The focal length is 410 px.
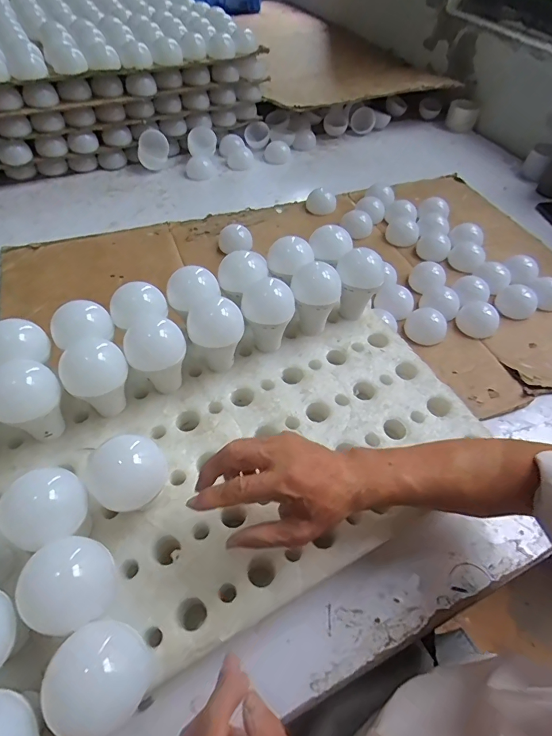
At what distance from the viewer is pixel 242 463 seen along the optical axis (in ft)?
1.056

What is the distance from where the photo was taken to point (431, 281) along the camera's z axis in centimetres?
72.8

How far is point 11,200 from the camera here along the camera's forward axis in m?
0.878

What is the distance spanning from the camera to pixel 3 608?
0.305 meters

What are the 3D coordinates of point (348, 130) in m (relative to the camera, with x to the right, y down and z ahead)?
(0.199, -0.653, 1.123)

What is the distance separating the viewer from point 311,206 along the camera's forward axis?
34.85 inches

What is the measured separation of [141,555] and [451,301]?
0.603 metres

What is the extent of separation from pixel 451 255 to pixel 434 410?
0.430 m

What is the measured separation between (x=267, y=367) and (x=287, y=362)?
0.028m

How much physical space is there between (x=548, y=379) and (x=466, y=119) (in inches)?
35.96

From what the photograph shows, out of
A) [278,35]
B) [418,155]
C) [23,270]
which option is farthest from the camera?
[278,35]

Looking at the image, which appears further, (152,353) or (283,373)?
(283,373)

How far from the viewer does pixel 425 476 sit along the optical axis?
36.3 centimetres

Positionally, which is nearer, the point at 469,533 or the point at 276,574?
the point at 276,574

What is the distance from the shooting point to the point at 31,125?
86.1 centimetres

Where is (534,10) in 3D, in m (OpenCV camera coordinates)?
(0.624, -0.863, 0.985)

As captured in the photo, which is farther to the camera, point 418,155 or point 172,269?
point 418,155

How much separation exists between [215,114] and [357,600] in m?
1.088

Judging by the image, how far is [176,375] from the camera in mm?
502

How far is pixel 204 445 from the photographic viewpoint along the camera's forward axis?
1.507 feet

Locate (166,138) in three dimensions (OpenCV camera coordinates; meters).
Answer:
(-0.262, -0.548, 0.976)

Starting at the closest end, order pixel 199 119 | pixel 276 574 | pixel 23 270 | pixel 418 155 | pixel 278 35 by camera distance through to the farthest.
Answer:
1. pixel 276 574
2. pixel 23 270
3. pixel 199 119
4. pixel 418 155
5. pixel 278 35

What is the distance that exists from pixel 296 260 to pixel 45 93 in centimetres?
70.9
